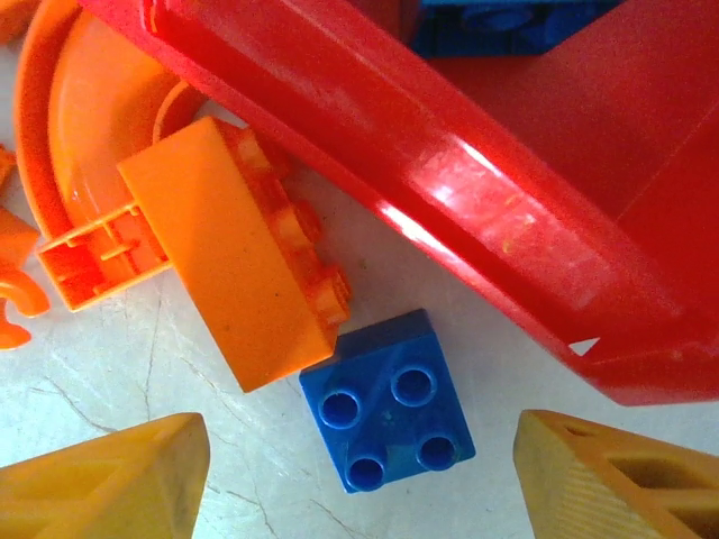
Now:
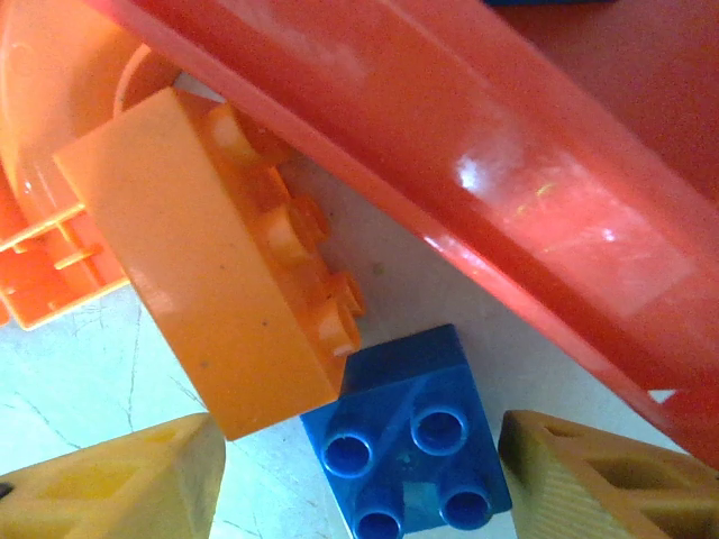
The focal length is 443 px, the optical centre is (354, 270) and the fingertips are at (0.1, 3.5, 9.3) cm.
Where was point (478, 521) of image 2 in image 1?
[446, 463]
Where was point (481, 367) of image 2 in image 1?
[452, 348]
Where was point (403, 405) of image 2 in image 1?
[385, 370]
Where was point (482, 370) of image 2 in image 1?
[453, 350]
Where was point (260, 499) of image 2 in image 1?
[260, 469]
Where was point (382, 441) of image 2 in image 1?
[368, 399]
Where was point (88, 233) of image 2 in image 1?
[127, 231]
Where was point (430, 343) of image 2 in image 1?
[406, 321]
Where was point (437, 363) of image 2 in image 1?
[411, 334]
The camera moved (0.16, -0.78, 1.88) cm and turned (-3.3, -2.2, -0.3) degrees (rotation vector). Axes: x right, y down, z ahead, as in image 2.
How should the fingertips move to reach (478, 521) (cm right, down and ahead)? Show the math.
Same point in image 1: (446, 463)
Lens distortion: small
Corrected for the turn = (446, 463) rotated by (3.3, 2.2, 0.3) degrees = (461, 435)
Disparity in y = 435 − 521 = -86 px
Pixels from centre = 435 − 270 = 165 px
Depth = (focal length × move down − pixels from centre × move ahead) ÷ disparity = (443 × (-0.78) − 165 × 1.88) ÷ (-86) = (-345.54 − 310.2) ÷ (-86) = -655.74 ÷ (-86) = 7.6 cm
Right of the camera = (x − centre x) × depth ÷ focal length = (478 − 354) × 7.6 ÷ 443 = 2.1 cm
Down from the camera = (y − centre y) × depth ÷ focal length = (521 − 270) × 7.6 ÷ 443 = 4.3 cm
Offset = (right, down, depth) − fingertips = (2.1, 4.3, 7.6) − (0.1, 3.5, 9.3) = (2.0, 0.8, -1.7) cm
Between the fingers? maybe
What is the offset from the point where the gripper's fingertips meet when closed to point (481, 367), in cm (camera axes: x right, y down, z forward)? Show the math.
Same point in image 1: (452, 348)
Lens distortion: small
Corrected for the turn = (452, 348) rotated by (3.3, 2.2, 0.3) degrees = (469, 323)
Disparity in y = 323 − 367 = -44 px
Pixels from centre = 323 − 270 = 53 px
Depth = (focal length × move down − pixels from centre × move ahead) ÷ disparity = (443 × (-0.78) − 53 × 1.88) ÷ (-44) = (-345.54 − 99.64) ÷ (-44) = -445.18 ÷ (-44) = 10.1 cm
Right of the camera = (x − centre x) × depth ÷ focal length = (481 − 354) × 10.1 ÷ 443 = 2.9 cm
Down from the camera = (y − centre y) × depth ÷ focal length = (367 − 270) × 10.1 ÷ 443 = 2.2 cm
Offset = (right, down, depth) − fingertips = (2.9, 2.2, 10.1) − (0.1, 3.5, 9.3) = (2.8, -1.3, 0.8) cm
Between the fingers? maybe
